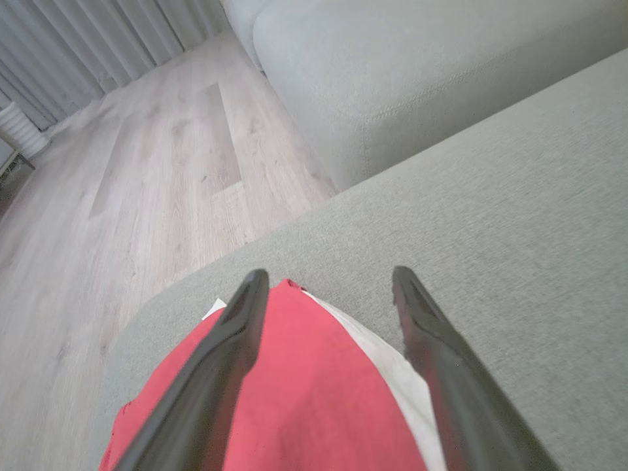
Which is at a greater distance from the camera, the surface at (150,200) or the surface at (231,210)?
The surface at (150,200).
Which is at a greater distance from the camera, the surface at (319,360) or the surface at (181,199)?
The surface at (181,199).
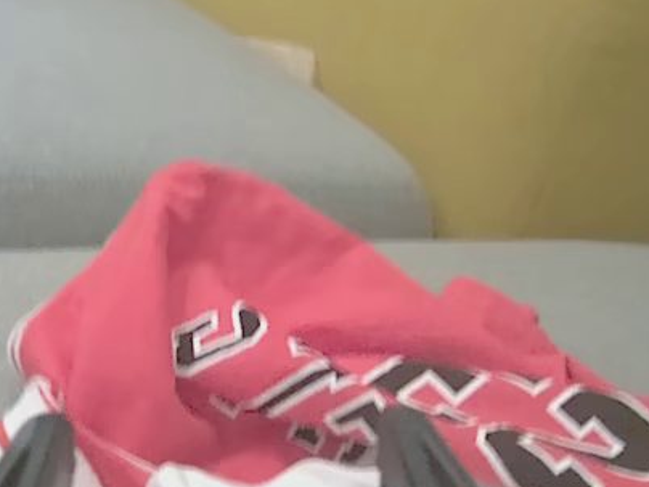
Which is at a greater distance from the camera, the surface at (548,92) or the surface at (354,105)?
The surface at (354,105).
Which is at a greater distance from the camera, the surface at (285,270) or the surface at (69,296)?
The surface at (285,270).
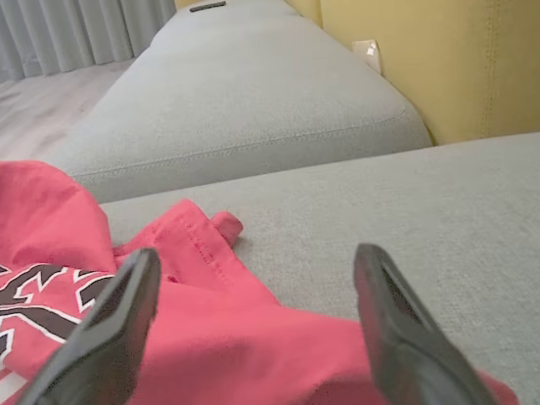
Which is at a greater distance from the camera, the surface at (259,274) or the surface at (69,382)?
The surface at (259,274).
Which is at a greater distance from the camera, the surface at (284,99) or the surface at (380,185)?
The surface at (284,99).
